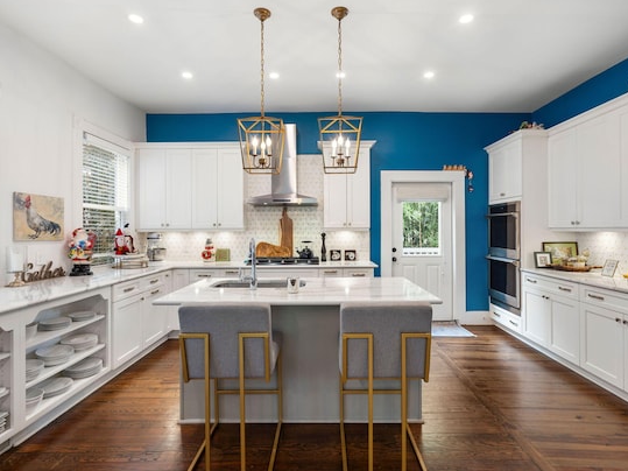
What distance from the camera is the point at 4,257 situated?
285 centimetres

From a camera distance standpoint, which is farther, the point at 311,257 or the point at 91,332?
the point at 311,257

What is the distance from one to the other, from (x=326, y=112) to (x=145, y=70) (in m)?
2.32

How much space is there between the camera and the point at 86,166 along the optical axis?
3966 millimetres

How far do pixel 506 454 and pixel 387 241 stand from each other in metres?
3.06

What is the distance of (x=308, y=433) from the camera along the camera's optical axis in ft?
7.91

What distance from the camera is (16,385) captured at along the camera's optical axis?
2.21 meters

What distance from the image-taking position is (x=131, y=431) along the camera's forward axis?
2.45m

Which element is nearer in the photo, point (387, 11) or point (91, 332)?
point (387, 11)

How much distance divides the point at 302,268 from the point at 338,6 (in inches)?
110

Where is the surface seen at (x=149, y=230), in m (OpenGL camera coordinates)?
(-2.23, 0.07, -4.83)

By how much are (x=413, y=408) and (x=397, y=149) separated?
353cm

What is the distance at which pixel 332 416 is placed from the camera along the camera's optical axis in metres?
2.53

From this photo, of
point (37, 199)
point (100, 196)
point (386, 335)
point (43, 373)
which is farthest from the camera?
point (100, 196)

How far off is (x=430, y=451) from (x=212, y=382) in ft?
4.90

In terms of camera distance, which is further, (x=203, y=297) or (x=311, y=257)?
(x=311, y=257)

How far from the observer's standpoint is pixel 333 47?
127 inches

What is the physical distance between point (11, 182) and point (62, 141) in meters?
0.76

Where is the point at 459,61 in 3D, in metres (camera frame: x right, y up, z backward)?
(1.45, 1.73, -3.50)

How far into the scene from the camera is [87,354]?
115 inches

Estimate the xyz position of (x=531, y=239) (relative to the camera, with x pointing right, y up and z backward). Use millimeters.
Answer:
(2592, -50, -4185)

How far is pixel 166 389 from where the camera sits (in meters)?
3.09

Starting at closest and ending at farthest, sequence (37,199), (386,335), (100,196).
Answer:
1. (386,335)
2. (37,199)
3. (100,196)
